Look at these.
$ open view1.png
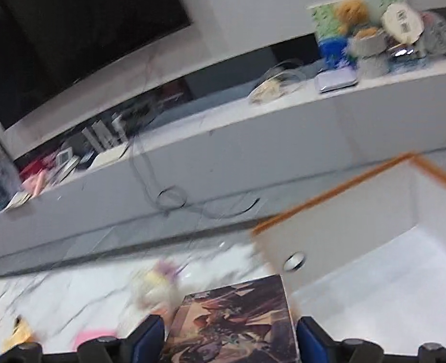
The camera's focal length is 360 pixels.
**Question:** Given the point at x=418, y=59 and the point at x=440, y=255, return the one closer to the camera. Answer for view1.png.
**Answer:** point at x=440, y=255

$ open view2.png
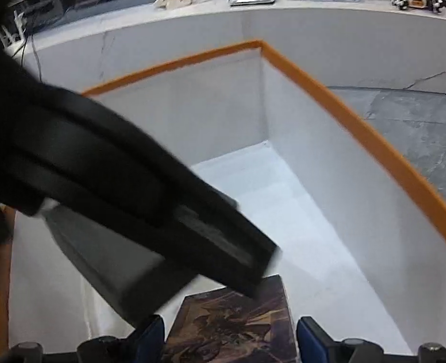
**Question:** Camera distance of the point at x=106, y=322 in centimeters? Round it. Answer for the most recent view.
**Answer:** 25

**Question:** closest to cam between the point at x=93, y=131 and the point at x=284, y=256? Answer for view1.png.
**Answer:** point at x=284, y=256

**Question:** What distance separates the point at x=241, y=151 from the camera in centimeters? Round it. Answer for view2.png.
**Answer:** 37

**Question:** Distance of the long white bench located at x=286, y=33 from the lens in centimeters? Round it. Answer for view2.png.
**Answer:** 112

